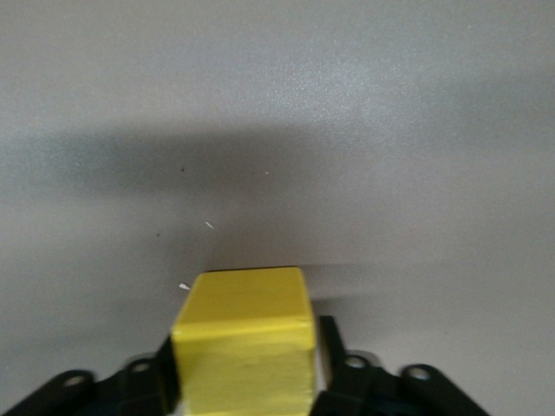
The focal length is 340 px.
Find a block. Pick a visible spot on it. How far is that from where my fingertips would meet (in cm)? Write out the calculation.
Where the fingertips would meet: at (257, 331), depth ≈ 16.4 cm
Block: at (244, 338), depth ≈ 11.4 cm
Ahead = object depth − fingertip depth = 11.4 − 16.4 = -5.0 cm
Right of the fingertips ≈ -0.1 cm
Down from the fingertips ≈ -1.6 cm
Distance = √(ahead² + right² + down²) = √((-5.0)² + (-0.1)² + (-1.6)²) = 5.3 cm
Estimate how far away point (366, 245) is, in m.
0.163
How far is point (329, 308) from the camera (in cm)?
17.0
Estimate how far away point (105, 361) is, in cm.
17.4
